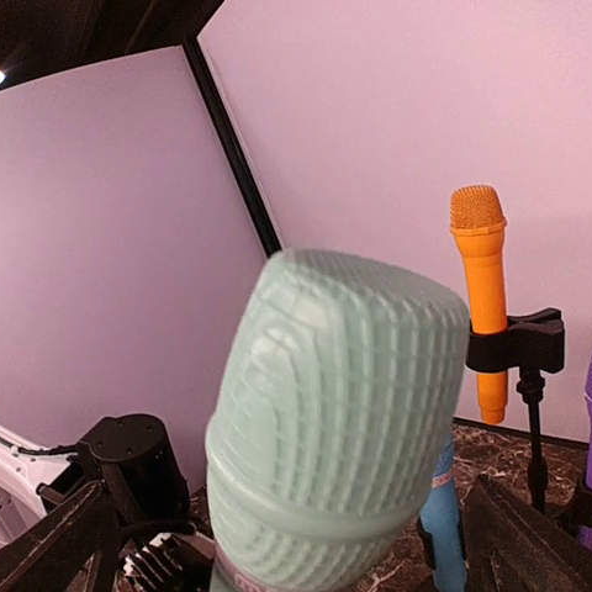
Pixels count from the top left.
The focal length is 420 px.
What's the forward offset of the mic at <479, 222> from the fingertips along the tool axis (cm)? 24.1
The mic at <479, 222> is the target. How far do I shift sideways and vertically to align (cm)? right 14.7; up 0.7
In the direction the fingers point, how far is the stand at <530, 345> ahead of the jaws (cm)? 21.5
